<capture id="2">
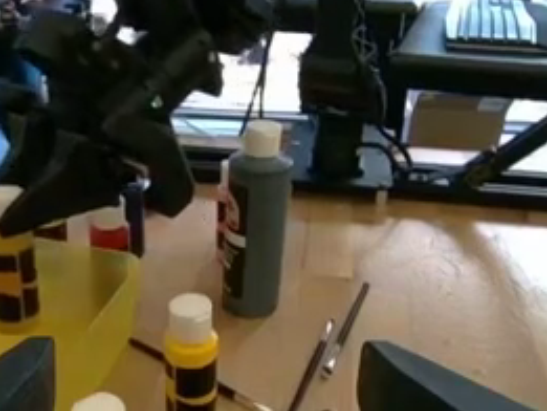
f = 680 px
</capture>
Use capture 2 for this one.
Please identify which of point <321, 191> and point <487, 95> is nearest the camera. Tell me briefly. Point <321, 191>.
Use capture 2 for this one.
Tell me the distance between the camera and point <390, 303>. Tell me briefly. Depth: 62.3 cm.
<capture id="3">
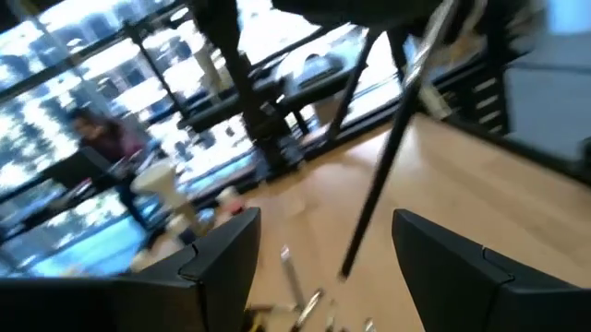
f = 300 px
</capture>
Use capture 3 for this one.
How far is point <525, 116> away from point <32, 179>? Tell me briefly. Estimated: 436.6 cm.
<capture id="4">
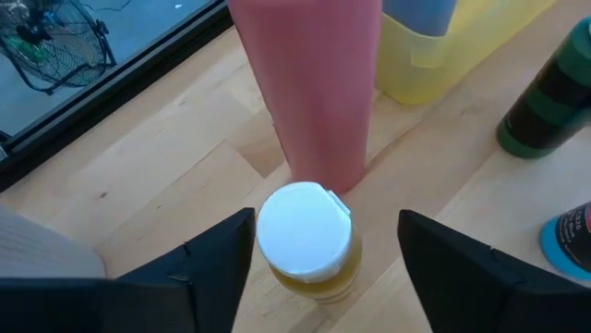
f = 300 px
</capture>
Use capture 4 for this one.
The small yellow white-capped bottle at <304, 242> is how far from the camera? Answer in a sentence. I'd estimate 8.2 cm.
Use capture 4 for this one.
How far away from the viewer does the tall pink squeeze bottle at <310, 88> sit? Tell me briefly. Maybe 10.3 cm.
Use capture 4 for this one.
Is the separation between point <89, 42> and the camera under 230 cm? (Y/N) Y
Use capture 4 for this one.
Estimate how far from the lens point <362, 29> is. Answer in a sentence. I'd say 8.9 cm.
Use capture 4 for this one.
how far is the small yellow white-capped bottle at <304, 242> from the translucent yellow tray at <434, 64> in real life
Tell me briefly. Around 14.0 cm, point to point.
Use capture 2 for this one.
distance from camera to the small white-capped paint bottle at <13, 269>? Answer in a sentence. I'd say 41.9 cm.
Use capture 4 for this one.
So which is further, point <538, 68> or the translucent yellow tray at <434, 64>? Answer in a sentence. Point <538, 68> is farther.
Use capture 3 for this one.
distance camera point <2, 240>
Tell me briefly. Looks like 181.9 cm.
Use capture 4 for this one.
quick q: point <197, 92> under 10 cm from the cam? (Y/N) N
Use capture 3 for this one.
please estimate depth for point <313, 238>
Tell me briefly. Depth: 49.1 cm.
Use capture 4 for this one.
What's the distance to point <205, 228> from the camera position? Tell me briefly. Maybe 19.4 cm.
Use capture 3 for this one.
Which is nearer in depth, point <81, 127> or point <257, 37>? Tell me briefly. Going with point <81, 127>.
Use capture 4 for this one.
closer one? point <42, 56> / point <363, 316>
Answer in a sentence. Point <363, 316> is nearer the lens.
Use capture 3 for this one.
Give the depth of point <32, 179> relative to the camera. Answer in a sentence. Its depth is about 303.7 cm.
